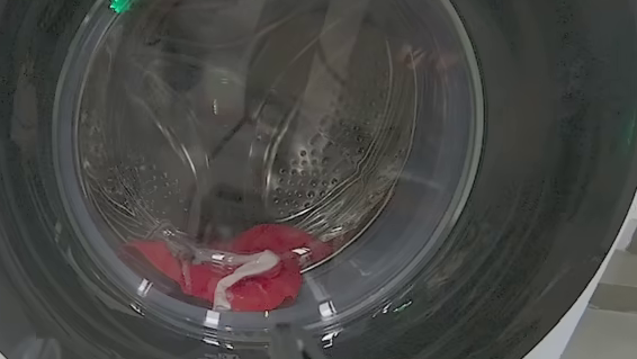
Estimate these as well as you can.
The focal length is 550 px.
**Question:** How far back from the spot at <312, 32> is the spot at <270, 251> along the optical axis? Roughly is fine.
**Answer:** ~3 in.

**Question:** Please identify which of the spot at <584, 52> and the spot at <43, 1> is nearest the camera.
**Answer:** The spot at <43, 1>.

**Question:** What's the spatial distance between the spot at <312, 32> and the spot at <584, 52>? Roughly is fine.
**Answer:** ~6 in.

